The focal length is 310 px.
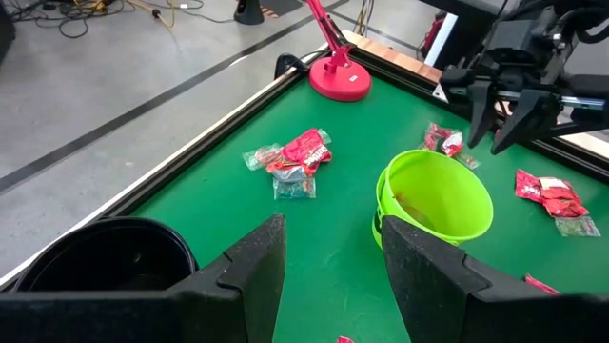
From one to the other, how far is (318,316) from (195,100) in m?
1.77

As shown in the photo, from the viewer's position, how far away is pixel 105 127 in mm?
1642

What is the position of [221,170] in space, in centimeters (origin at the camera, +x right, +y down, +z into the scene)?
(-14.5, -0.8, 51.8)

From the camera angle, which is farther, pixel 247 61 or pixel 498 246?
pixel 247 61

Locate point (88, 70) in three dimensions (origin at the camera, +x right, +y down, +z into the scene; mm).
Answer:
(-1377, -658, 1923)

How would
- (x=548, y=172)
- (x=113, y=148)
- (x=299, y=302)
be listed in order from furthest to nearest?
(x=113, y=148)
(x=548, y=172)
(x=299, y=302)

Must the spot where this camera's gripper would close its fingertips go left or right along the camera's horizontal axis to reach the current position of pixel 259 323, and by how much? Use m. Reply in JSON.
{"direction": "left", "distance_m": 0.021}

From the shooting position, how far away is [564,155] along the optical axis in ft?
2.22

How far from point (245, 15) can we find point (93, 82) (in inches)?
54.11

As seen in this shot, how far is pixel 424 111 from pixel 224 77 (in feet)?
5.51

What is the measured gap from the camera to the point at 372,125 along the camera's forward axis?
65.4 cm

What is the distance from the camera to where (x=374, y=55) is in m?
0.82

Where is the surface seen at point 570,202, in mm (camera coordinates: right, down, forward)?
(499, 53, 578)

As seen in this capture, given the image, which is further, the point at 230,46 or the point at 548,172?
the point at 230,46

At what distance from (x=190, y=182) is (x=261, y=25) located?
253.4 cm

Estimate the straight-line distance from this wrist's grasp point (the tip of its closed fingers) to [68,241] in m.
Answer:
0.31

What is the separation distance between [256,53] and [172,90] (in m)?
0.74

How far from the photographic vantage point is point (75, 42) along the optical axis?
6.821 feet

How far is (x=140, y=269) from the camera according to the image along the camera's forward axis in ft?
1.21

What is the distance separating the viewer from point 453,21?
948 millimetres

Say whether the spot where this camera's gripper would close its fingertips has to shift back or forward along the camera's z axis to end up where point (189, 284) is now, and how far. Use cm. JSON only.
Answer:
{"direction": "back", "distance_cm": 4.9}

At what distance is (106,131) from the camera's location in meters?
1.62

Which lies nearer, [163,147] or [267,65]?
[163,147]

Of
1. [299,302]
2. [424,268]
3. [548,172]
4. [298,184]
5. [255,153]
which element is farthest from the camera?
[548,172]

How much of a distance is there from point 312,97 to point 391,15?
9.751ft

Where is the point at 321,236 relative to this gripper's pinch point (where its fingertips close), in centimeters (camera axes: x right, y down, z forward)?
(1.1, 7.5, 35.7)

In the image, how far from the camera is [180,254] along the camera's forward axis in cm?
31.8
